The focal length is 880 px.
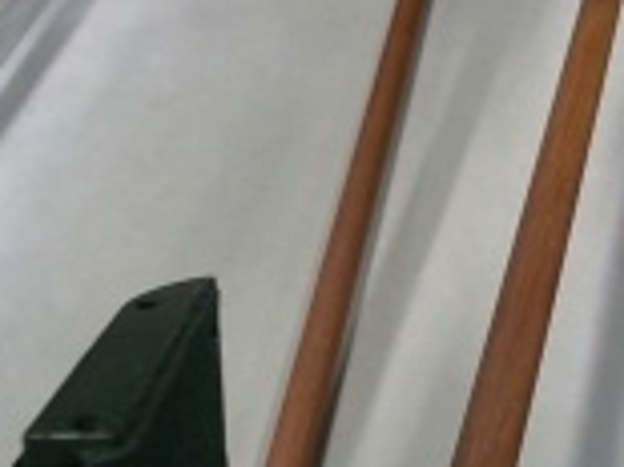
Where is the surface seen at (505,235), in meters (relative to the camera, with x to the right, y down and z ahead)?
(0.040, 0.000, 0.177)

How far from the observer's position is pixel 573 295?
0.17 metres

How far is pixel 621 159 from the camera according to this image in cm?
18.3

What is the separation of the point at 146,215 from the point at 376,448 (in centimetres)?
7.3

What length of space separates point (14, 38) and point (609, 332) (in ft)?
0.53

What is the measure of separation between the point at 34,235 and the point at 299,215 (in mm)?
58

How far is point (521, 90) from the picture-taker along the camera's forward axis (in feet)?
0.65

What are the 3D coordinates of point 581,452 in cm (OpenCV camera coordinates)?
(4.8, 3.9, 15.1)

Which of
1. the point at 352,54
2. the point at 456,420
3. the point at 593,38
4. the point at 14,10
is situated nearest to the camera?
the point at 593,38

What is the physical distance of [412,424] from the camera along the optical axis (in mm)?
159

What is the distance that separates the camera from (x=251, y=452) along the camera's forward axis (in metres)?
0.16

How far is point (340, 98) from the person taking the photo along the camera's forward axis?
203 mm

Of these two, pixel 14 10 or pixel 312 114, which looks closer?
pixel 312 114

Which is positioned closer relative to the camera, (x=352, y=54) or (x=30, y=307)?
(x=30, y=307)

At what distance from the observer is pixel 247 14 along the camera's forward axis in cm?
22.1

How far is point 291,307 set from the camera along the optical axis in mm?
175

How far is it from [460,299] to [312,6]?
90mm

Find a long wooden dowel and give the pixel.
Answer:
(521, 320)
